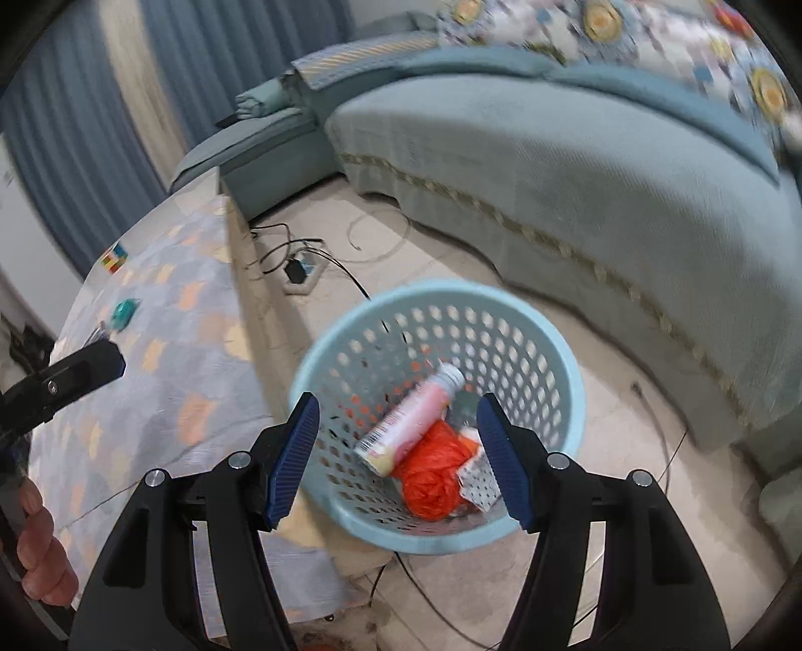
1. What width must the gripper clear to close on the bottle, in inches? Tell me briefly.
Probably around 1.9 inches.
